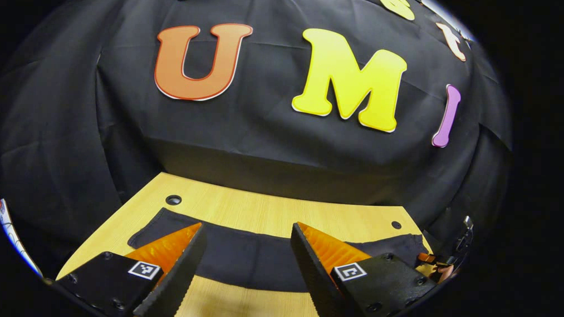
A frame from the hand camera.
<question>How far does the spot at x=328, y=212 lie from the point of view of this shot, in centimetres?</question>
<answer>~60.2 centimetres.</answer>
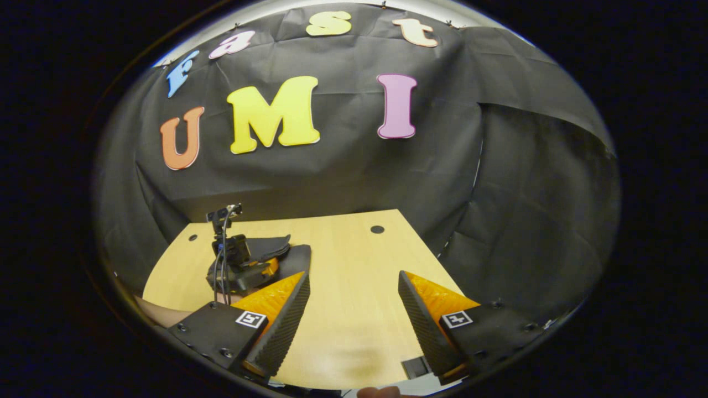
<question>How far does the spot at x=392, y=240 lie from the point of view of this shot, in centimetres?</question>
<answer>~62.5 centimetres.</answer>
